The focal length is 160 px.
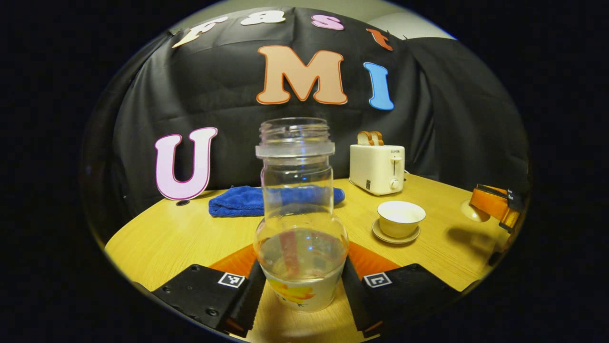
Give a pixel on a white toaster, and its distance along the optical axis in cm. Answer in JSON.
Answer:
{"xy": [377, 167], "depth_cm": 45.6}

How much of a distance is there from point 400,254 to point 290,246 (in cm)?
20.7

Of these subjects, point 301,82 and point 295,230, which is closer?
point 295,230

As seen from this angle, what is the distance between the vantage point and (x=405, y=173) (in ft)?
2.491

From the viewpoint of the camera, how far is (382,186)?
44.8 cm

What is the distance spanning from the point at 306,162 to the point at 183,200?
23.47 inches

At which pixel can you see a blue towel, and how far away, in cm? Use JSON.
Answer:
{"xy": [235, 201], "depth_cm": 36.1}

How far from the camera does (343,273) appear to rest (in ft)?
0.295

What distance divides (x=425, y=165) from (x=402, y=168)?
1.945ft

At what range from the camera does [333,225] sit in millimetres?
90

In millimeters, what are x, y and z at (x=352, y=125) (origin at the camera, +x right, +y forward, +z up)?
(221, 659, 258)

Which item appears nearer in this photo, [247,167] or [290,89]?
[290,89]

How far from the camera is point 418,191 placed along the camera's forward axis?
45.2 cm

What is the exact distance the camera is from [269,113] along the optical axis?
1.808 feet

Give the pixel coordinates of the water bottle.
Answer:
(297, 209)

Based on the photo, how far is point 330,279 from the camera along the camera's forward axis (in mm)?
80

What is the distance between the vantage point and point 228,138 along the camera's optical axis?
54.8 centimetres

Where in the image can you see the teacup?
(400, 218)

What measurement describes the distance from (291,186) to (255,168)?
1.897ft

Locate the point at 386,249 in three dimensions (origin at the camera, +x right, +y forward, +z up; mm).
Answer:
(132, 196, -141)
